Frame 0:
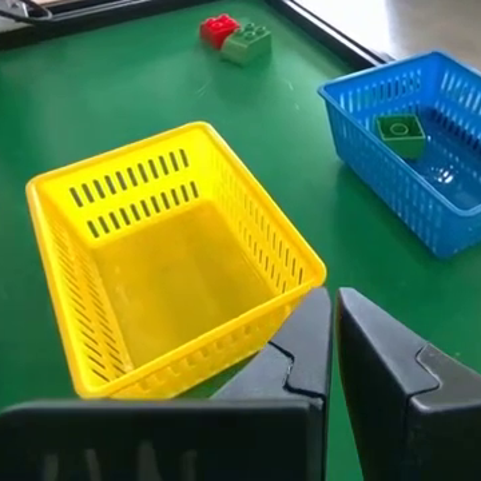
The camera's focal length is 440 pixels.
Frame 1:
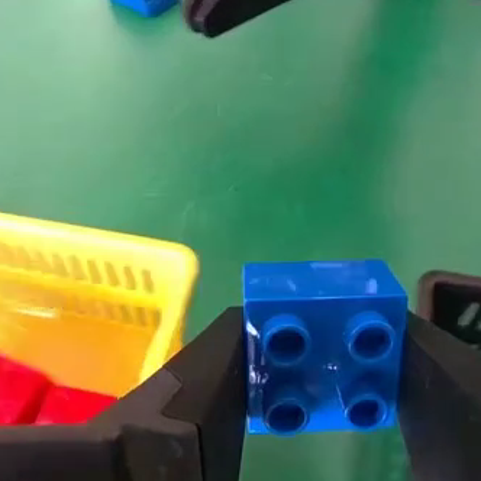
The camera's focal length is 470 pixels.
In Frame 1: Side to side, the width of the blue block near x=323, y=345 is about 30 mm.
